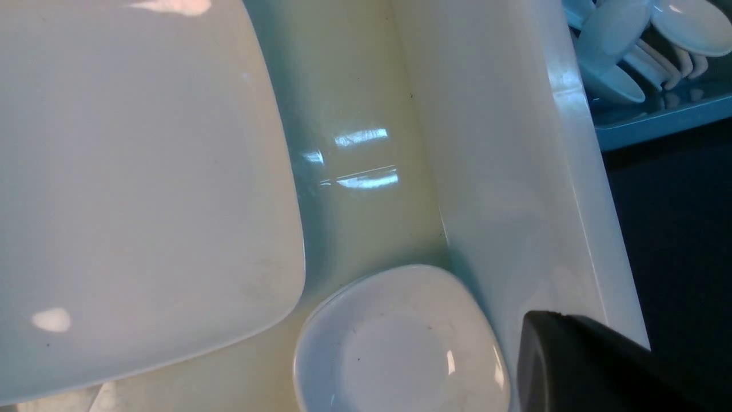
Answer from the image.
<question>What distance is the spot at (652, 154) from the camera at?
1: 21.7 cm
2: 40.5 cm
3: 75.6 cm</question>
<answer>2</answer>
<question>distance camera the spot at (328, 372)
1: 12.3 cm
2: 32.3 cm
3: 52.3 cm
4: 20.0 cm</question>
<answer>2</answer>
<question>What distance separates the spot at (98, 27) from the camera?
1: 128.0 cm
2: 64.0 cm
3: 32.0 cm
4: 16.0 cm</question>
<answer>3</answer>
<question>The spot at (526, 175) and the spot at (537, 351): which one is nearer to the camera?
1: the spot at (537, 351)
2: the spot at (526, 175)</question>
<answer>1</answer>
